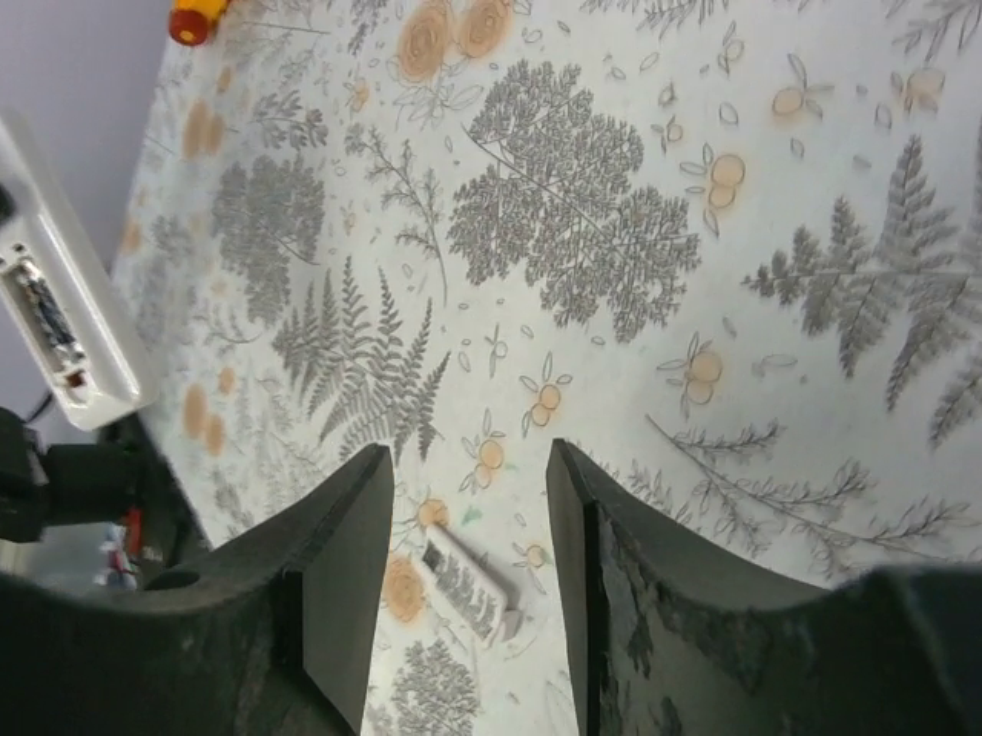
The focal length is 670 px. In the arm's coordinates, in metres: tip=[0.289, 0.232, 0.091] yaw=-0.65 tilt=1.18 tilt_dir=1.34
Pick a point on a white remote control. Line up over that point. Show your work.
White remote control: pixel (464, 589)
Where the gripper would land: (664, 457)
Error right in the image ≈ -0.092 m
Error up in the image ≈ -0.052 m
Image right, in the arm's axes = (cos(yaw), sin(yaw)) = (cos(-0.65), sin(-0.65)) = (0.796, -0.605)
Image up, in the arm's axes = (-sin(yaw), cos(yaw)) = (0.605, 0.796)
Move = error right × image right + error up × image up = -0.092 × (0.796, -0.605) + (-0.052) × (0.605, 0.796) = (-0.105, 0.014) m
Goal = tip + move = (0.289, 0.232) + (-0.105, 0.014) = (0.184, 0.246) m
Distance to move = √((-0.105)² + 0.014²) = 0.106 m
Lined up before the move (within 0.02 m)? 0.106 ≥ 0.02, so no
